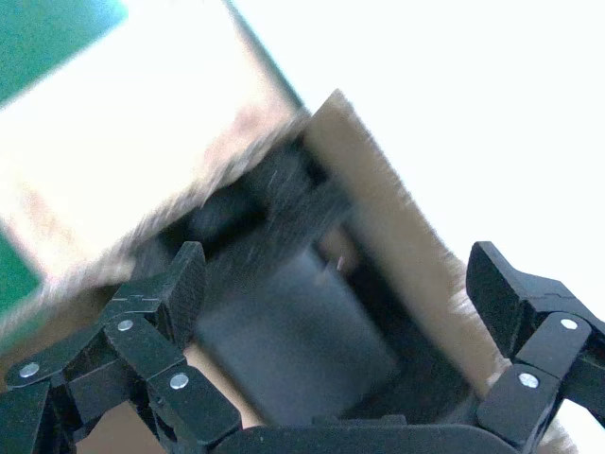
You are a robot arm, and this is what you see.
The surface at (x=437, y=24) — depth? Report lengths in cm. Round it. Around 38 centimetres.
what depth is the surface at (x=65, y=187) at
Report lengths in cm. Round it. 38 centimetres, roughly.
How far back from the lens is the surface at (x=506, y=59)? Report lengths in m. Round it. It's roughly 0.39 metres from the lens.
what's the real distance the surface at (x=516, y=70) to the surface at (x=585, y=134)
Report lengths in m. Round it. Roughly 0.11 metres in a straight line.
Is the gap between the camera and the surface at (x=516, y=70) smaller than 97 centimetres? Yes.
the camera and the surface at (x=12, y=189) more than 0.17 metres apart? Yes.
